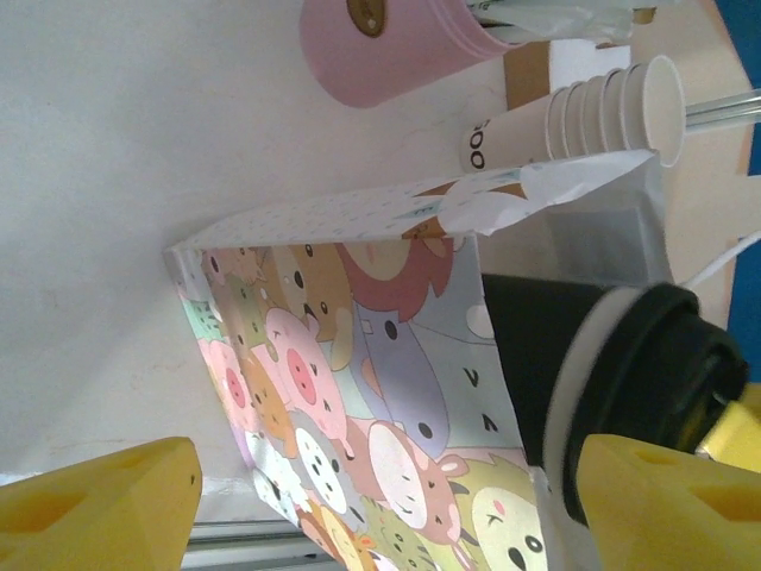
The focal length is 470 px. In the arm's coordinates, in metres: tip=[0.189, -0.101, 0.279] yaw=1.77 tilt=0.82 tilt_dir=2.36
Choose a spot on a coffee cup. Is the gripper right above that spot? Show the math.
Coffee cup: at (617, 382)
Going straight down, the gripper lands at: (108, 335)
Offset right in the image ≈ 0.079 m
Offset up in the image ≈ 0.004 m
Image right, in the arm's axes = (cos(yaw), sin(yaw)) = (cos(1.77), sin(1.77)) = (-0.198, 0.980)
Image up, in the arm's axes = (-sin(yaw), cos(yaw)) = (-0.980, -0.198)
Move = offset right × image right + offset up × image up = 0.079 × (-0.198, 0.980) + 0.004 × (-0.980, -0.198) = (-0.020, 0.077) m
New position = tip + move = (0.189, -0.101) + (-0.020, 0.077) = (0.169, -0.024) m
Length of the move = √((-0.020)² + 0.077²) = 0.080 m
Lined up (within 0.02 m)? 0.080 ≥ 0.02, so no
